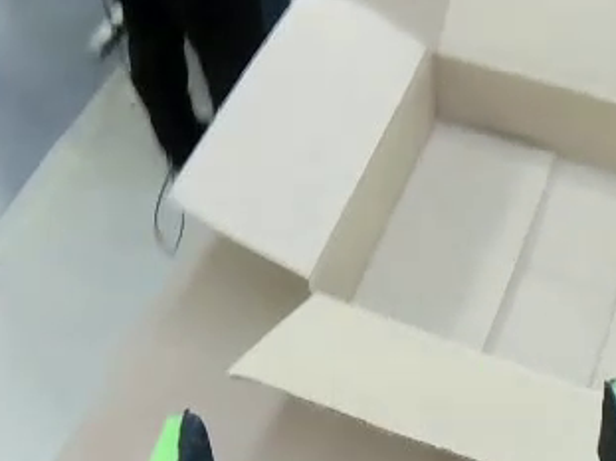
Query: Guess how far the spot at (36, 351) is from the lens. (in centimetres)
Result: 164.2 centimetres
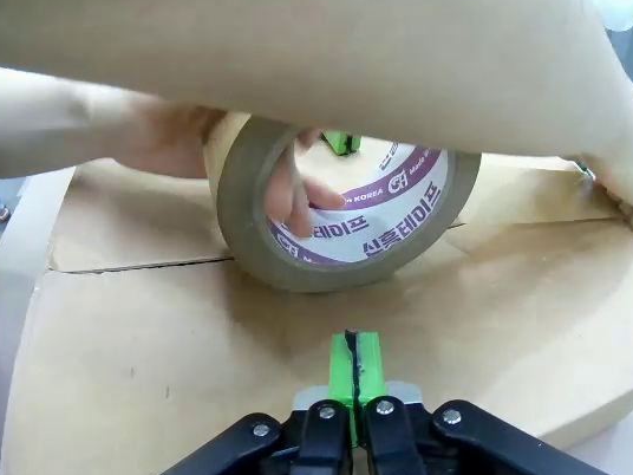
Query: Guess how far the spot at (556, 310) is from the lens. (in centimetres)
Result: 18.0 centimetres
